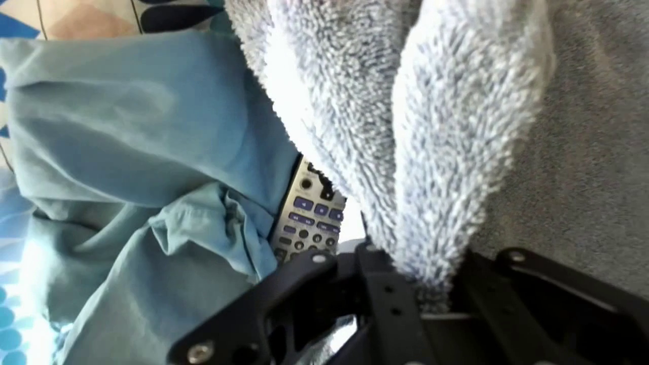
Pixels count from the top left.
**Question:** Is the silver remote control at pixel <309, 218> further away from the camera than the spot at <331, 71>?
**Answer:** yep

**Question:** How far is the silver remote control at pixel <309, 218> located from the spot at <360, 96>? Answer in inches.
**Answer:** 5.6 inches or so.

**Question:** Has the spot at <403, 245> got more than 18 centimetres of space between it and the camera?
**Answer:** nope

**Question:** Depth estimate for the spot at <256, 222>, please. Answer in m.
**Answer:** I'd say 0.236 metres.

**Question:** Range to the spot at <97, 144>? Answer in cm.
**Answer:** 19.2 centimetres.

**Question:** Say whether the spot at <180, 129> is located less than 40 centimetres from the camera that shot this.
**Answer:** yep

